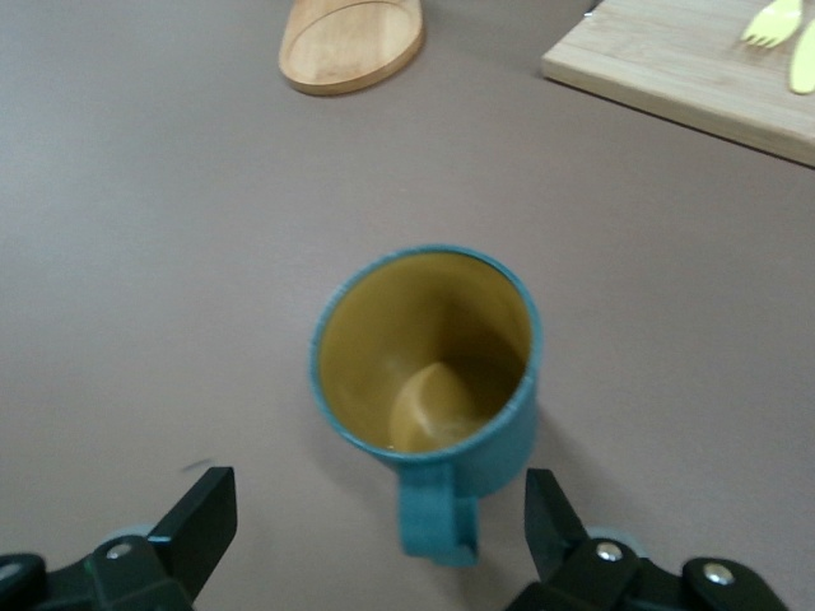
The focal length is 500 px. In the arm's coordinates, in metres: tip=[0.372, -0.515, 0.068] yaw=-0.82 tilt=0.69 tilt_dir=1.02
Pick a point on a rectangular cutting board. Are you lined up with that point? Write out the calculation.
Rectangular cutting board: pixel (666, 57)
Going straight down, the gripper lands at: (427, 533)
Error right in the image: about 0.180 m
Error up in the image: about 0.286 m
Image right, in the arm's axes = (cos(yaw), sin(yaw)) = (cos(-0.82), sin(-0.82)) = (0.682, -0.731)
Image up, in the arm's axes = (-sin(yaw), cos(yaw)) = (0.731, 0.682)
Move = error right * image right + error up * image up = 0.180 * (0.682, -0.731) + 0.286 * (0.731, 0.682) = (0.332, 0.063) m
New position = tip + move = (0.372, -0.515) + (0.332, 0.063) = (0.704, -0.452) m
Distance to move = sqrt(0.332^2 + 0.063^2) = 0.338 m
Lined up (within 0.02 m)? 0.338 >= 0.02, so no
